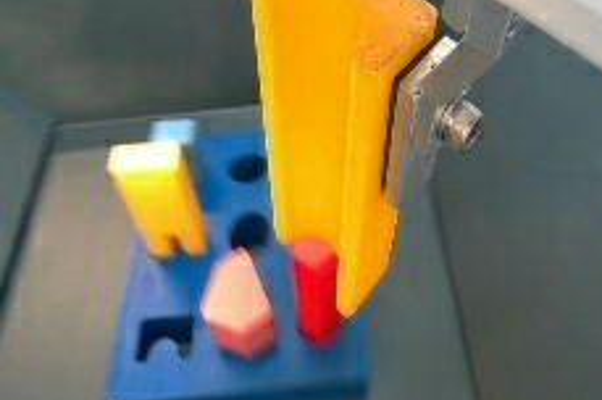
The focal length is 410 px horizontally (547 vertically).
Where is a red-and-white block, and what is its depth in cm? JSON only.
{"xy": [237, 311], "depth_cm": 32.8}
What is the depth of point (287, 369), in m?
0.36
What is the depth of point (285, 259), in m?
0.41
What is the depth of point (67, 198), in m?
0.50
